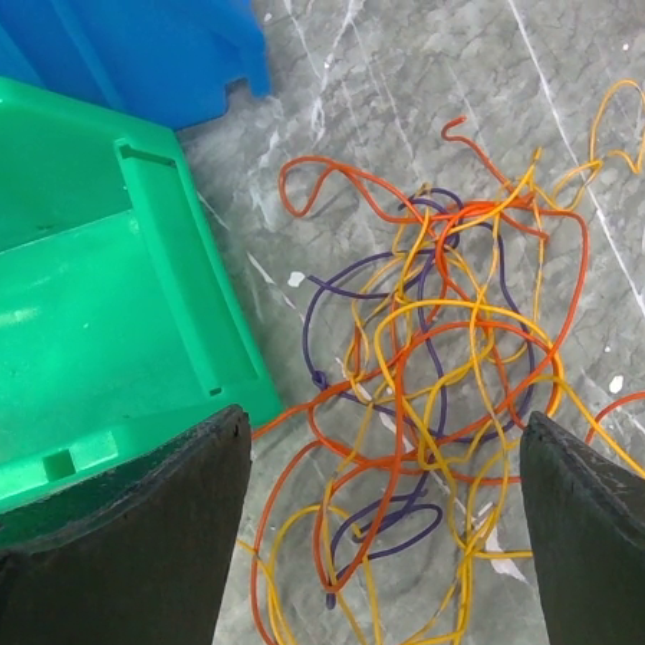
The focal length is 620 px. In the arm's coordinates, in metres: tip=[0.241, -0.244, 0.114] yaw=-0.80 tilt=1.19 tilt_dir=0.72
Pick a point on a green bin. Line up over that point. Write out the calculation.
Green bin: pixel (29, 338)
Where the gripper would land: (365, 466)
Offset right in the picture ≈ -0.132 m
Offset up in the picture ≈ 0.046 m
Picture right, in the arm's axes = (cos(yaw), sin(yaw)) = (cos(-0.80), sin(-0.80)) = (0.697, -0.717)
Picture up, in the arm's axes = (-sin(yaw), cos(yaw)) = (0.717, 0.697)
Move = offset right · picture right + offset up · picture up = -0.132 · (0.697, -0.717) + 0.046 · (0.717, 0.697) = (-0.059, 0.127) m
New position = tip + move = (0.241, -0.244) + (-0.059, 0.127) = (0.182, -0.117) m
Length of the move = √((-0.059)² + 0.127²) = 0.140 m
Lined up before moving (within 0.02 m)? 0.140 ≥ 0.02, so no
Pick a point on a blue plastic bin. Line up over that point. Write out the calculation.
Blue plastic bin: pixel (144, 56)
Where the gripper would land: (365, 466)
Offset right in the picture ≈ -0.083 m
Offset up in the picture ≈ 0.131 m
Picture right, in the arm's axes = (cos(yaw), sin(yaw)) = (cos(-0.80), sin(-0.80)) = (0.697, -0.717)
Picture up, in the arm's axes = (-sin(yaw), cos(yaw)) = (0.717, 0.697)
Move = offset right · picture right + offset up · picture up = -0.083 · (0.697, -0.717) + 0.131 · (0.717, 0.697) = (0.036, 0.151) m
New position = tip + move = (0.241, -0.244) + (0.036, 0.151) = (0.277, -0.093) m
Length of the move = √(0.036² + 0.151²) = 0.155 m
Lined up before moving (within 0.02 m)? 0.155 ≥ 0.02, so no
